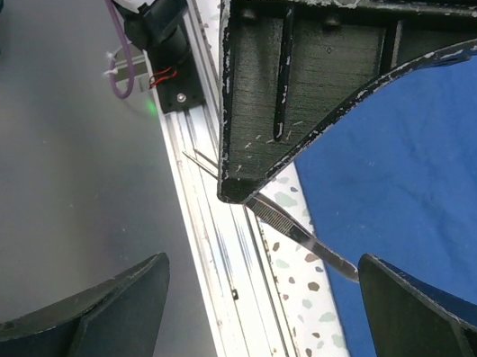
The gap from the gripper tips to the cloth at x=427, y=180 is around 41.1 cm.
